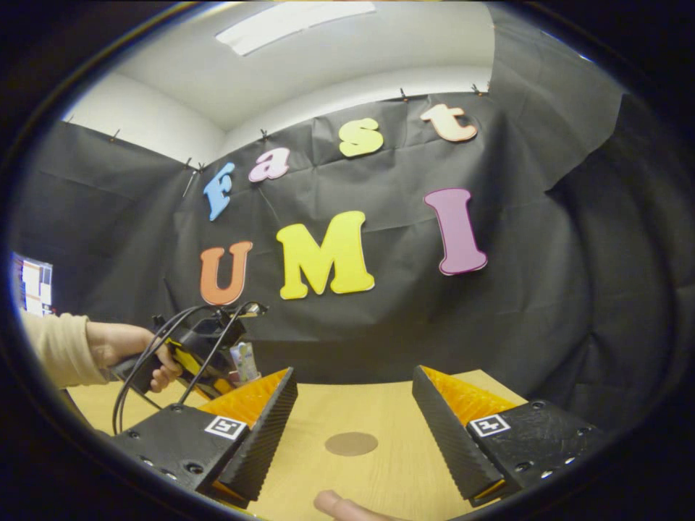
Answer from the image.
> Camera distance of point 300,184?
98.2 cm
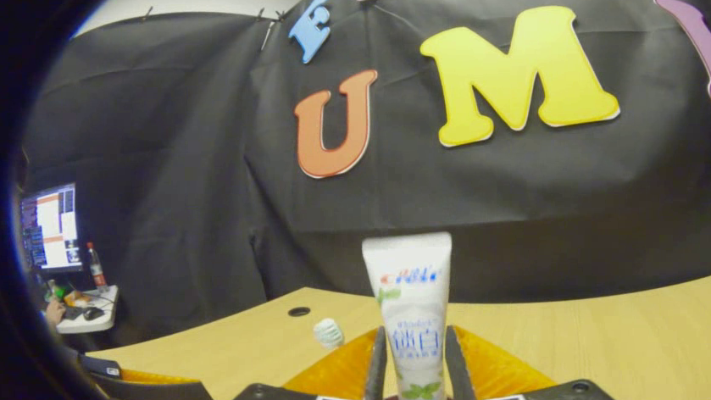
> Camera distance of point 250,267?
112.9 cm
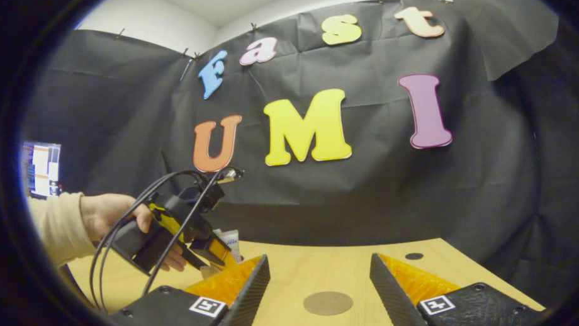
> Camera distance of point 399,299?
7.0 cm
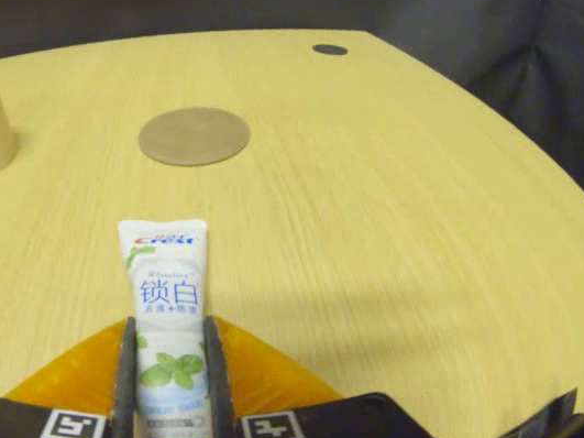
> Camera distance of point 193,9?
48.5 cm
